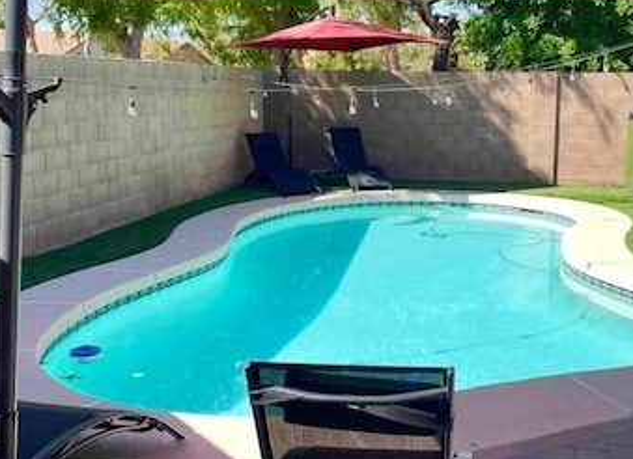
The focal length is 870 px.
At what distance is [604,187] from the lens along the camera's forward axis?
51.7 feet

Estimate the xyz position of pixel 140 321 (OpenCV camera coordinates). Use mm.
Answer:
(-1587, 839, 8096)

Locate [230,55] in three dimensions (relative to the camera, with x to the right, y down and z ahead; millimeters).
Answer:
(-2041, -4189, 21059)

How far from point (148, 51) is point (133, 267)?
22.8 meters

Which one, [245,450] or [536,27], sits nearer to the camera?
[245,450]

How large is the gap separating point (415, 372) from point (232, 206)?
10335 millimetres

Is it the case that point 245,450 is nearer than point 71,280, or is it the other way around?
point 245,450

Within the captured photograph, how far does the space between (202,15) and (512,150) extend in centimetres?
682

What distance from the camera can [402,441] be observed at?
2.91 meters

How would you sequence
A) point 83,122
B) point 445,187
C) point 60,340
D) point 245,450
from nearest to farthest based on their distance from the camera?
1. point 245,450
2. point 60,340
3. point 83,122
4. point 445,187

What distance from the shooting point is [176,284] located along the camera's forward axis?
906 centimetres

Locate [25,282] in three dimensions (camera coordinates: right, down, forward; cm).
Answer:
(-267, 49, 826)

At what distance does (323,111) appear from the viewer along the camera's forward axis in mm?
17170

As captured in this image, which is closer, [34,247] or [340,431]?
[340,431]

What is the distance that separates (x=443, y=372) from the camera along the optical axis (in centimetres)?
302

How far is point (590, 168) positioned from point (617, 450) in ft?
40.7

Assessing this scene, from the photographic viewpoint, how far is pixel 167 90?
41.2 ft

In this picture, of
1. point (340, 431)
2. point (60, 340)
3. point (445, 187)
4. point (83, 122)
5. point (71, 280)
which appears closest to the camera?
point (340, 431)

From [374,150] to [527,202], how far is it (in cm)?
410

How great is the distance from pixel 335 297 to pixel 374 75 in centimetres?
827

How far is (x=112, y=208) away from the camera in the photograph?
11170 mm

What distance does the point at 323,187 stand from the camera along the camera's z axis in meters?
15.6

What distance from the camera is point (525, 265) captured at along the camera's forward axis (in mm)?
10939
